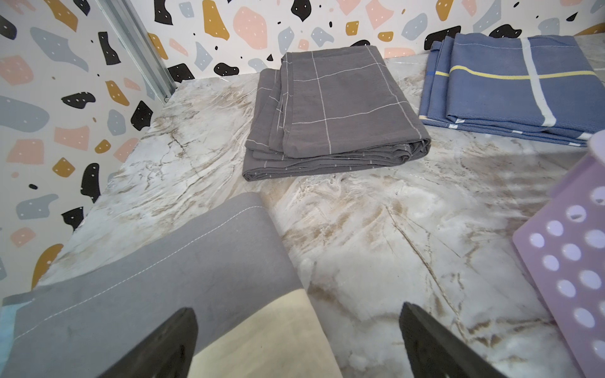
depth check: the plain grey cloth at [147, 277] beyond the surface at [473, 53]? No
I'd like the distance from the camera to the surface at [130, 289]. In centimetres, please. Around 18 cm
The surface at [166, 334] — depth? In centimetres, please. Around 7 cm
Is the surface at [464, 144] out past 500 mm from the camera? No
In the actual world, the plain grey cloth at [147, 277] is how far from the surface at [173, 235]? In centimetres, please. Around 4 cm
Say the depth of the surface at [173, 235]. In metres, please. Around 0.20 m
